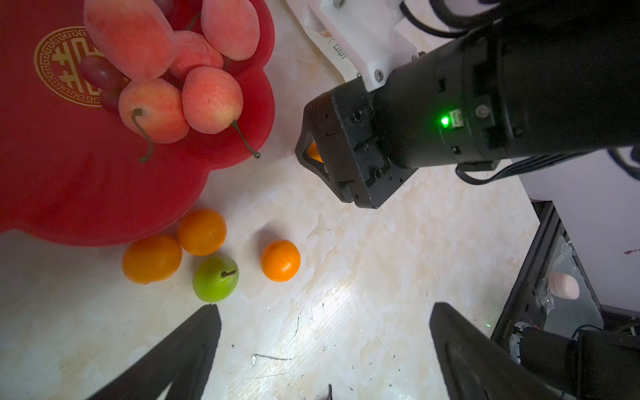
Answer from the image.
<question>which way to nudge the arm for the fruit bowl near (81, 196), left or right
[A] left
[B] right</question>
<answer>[A]</answer>
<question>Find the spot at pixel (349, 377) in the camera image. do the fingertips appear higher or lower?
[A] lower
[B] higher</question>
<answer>[B]</answer>
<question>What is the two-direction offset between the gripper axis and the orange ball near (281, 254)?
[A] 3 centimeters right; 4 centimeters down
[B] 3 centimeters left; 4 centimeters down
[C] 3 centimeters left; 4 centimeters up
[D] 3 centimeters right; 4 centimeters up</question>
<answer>[B]</answer>
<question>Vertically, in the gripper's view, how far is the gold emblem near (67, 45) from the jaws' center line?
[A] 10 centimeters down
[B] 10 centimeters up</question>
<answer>[B]</answer>
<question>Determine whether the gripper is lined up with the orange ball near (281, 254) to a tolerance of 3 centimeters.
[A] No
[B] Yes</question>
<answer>[A]</answer>
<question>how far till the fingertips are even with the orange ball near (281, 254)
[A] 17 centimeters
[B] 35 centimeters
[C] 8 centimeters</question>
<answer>[C]</answer>
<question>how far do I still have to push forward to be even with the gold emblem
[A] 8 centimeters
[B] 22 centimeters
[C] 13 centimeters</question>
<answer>[C]</answer>
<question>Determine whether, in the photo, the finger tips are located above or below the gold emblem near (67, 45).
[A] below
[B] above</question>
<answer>[A]</answer>
